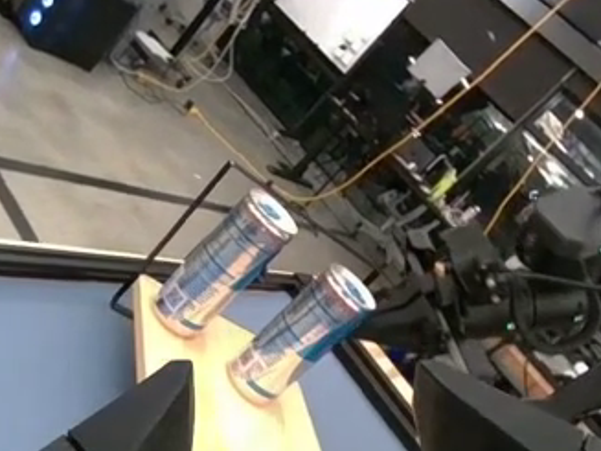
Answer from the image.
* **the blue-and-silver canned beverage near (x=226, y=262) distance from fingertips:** 36.0 centimetres
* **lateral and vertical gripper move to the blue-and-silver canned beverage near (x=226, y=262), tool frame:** 2.8 centimetres left, 8.8 centimetres down
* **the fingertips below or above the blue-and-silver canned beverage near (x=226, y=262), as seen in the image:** below
